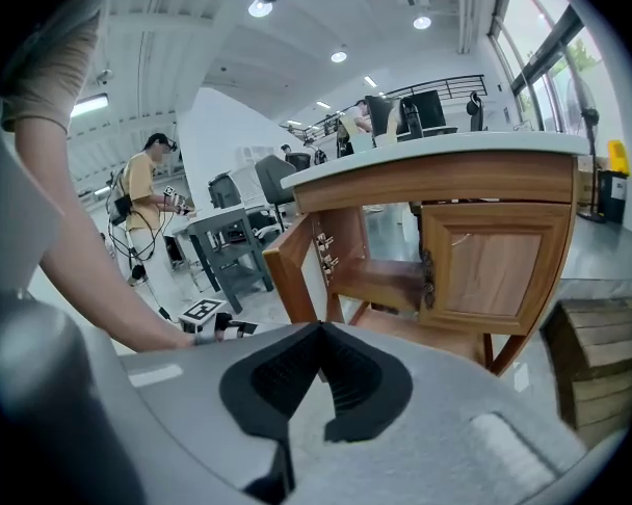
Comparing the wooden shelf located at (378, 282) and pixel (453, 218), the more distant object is the wooden shelf located at (378, 282).
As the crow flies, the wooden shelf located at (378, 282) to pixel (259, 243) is 152.1 cm.
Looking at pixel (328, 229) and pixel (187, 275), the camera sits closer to pixel (328, 229).
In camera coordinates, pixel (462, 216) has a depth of 18.7 cm.
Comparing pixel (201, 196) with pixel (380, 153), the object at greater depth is pixel (201, 196).
